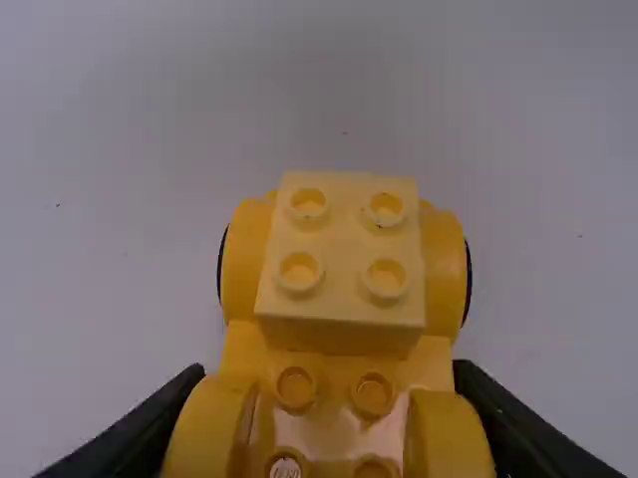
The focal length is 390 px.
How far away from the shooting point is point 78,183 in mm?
138

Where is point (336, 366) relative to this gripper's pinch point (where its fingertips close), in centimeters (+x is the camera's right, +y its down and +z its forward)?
(0.1, -0.8, -1.2)

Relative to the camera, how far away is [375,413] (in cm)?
7.6

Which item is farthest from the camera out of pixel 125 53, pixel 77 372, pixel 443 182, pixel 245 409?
pixel 125 53

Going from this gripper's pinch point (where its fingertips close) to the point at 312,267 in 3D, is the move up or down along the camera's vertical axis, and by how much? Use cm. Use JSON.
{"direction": "up", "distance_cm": 3.0}

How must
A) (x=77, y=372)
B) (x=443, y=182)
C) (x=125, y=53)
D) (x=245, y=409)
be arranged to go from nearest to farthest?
1. (x=245, y=409)
2. (x=77, y=372)
3. (x=443, y=182)
4. (x=125, y=53)

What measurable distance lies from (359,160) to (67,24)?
166mm

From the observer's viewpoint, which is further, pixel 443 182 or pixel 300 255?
pixel 443 182

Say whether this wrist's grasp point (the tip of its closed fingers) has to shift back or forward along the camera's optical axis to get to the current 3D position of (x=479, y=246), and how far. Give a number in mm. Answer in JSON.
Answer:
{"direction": "forward", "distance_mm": 34}

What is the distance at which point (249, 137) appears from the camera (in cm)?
15.2

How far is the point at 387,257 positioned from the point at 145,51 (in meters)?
0.17

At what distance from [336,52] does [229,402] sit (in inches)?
6.56

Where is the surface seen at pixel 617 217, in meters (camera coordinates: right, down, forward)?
(0.103, -0.009, 0.137)

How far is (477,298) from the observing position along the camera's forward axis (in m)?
0.12

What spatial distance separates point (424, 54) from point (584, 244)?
11.4 centimetres

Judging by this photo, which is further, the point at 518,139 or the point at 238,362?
the point at 518,139

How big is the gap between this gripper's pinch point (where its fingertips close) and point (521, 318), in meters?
0.06

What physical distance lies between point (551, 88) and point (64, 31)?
0.761 feet

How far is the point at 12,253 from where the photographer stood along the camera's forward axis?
123 millimetres

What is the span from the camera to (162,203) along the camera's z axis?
13.5 centimetres

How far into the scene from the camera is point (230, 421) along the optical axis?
0.07 m

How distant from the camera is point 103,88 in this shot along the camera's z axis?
166 mm

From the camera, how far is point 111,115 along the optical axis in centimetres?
15.7

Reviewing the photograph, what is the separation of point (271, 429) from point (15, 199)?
124mm

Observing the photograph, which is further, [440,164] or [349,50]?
[349,50]

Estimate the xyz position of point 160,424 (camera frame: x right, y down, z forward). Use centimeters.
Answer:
(-2.9, 3.2, 6.8)

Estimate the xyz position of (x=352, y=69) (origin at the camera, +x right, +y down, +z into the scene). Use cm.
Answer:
(1.1, -7.9, 17.7)
